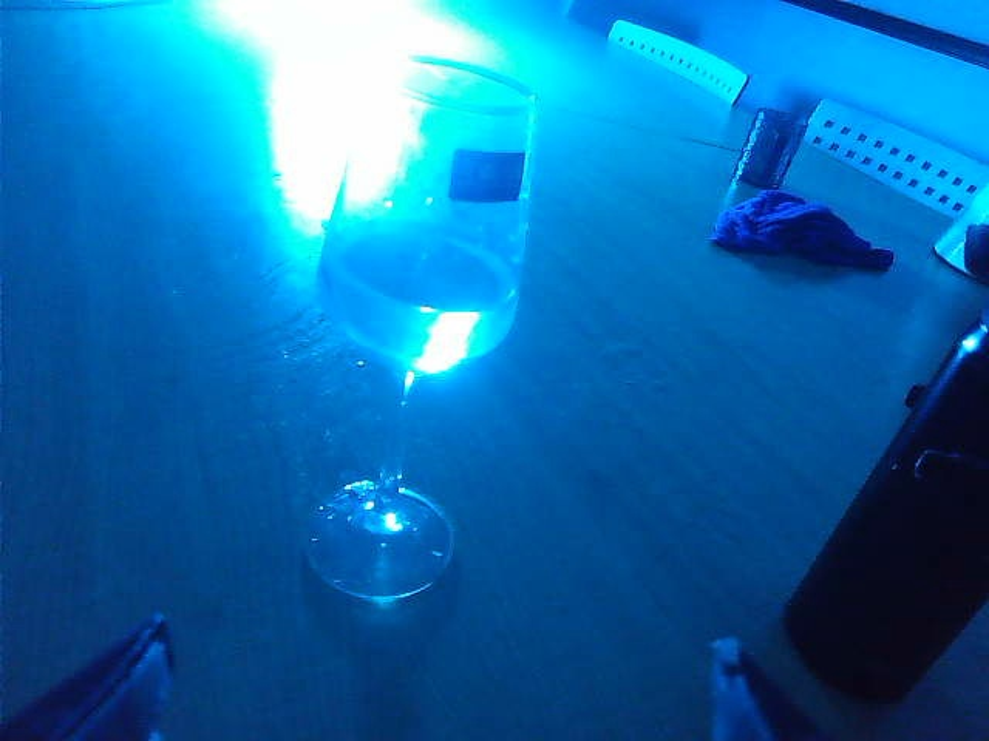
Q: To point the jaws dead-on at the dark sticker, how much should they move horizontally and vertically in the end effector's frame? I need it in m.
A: Right 0.001 meters and up 0.026 meters.
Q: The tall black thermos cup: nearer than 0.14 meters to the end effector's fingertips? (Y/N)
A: N.
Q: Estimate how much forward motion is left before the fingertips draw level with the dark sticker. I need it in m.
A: Roughly 0.158 meters.
